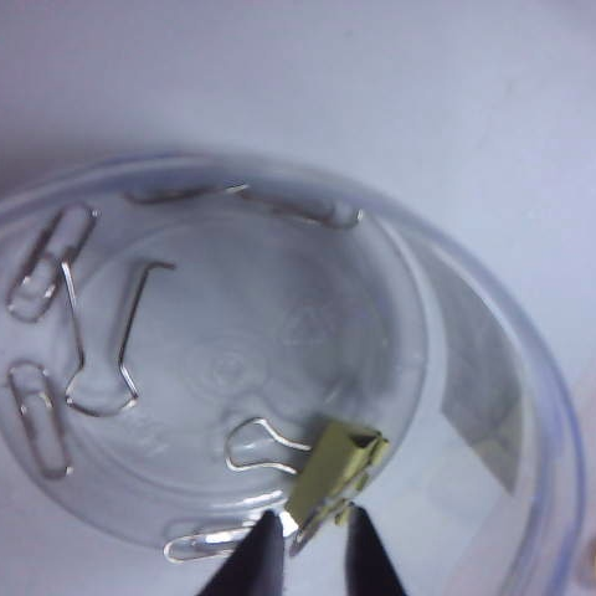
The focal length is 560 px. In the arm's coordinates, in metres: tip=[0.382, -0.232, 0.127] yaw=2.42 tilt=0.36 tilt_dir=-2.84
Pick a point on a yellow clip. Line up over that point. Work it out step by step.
Yellow clip: pixel (335, 477)
Where the gripper would land: (301, 416)
Offset right in the picture ≈ 0.008 m
Offset up in the picture ≈ -0.010 m
Picture right, in the arm's axes = (cos(yaw), sin(yaw)) = (cos(2.42), sin(2.42)) = (-0.751, 0.661)
Picture up, in the arm's axes = (-sin(yaw), cos(yaw)) = (-0.661, -0.751)
Move = offset right × picture right + offset up × picture up = 0.008 × (-0.751, 0.661) + (-0.010) × (-0.661, -0.751) = (0.001, 0.013) m
Goal = tip + move = (0.382, -0.232) + (0.001, 0.013) = (0.383, -0.219) m
Distance to move = √(0.001² + 0.013²) = 0.013 m
Lined up before the move (within 0.02 m)? 0.013 < 0.02, so yes
